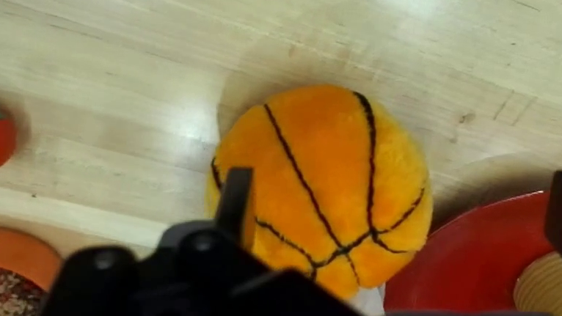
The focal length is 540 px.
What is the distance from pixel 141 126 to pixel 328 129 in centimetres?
14.2

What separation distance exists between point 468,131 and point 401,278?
13.1 centimetres

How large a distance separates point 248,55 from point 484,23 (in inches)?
6.11

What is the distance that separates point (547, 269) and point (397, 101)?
0.195m

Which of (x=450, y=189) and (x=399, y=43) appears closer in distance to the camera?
(x=399, y=43)

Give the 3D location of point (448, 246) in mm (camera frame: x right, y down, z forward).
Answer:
(133, 70, 424)

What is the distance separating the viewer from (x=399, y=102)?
37.1 cm

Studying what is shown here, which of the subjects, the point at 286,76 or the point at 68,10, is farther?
the point at 286,76

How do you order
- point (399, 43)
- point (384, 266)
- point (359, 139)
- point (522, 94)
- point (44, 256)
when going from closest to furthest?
point (359, 139), point (384, 266), point (399, 43), point (522, 94), point (44, 256)

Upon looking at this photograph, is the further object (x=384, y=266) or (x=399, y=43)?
(x=399, y=43)

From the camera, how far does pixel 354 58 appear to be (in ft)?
1.151

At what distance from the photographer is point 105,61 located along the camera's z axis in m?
0.343

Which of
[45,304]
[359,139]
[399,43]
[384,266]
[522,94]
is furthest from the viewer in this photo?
[522,94]

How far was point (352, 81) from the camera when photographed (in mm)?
360

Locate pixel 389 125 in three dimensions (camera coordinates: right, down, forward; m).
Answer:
(0.063, -0.019, 0.307)

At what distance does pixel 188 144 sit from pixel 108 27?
96 millimetres

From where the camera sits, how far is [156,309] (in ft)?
0.370

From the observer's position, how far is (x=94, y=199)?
403mm

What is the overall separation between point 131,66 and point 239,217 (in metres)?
0.245

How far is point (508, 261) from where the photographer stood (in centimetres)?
44.2

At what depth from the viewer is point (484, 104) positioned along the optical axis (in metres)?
0.374

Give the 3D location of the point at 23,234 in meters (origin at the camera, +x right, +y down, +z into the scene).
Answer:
(-0.190, 0.057, 0.411)

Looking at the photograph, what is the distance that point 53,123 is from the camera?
0.366 metres
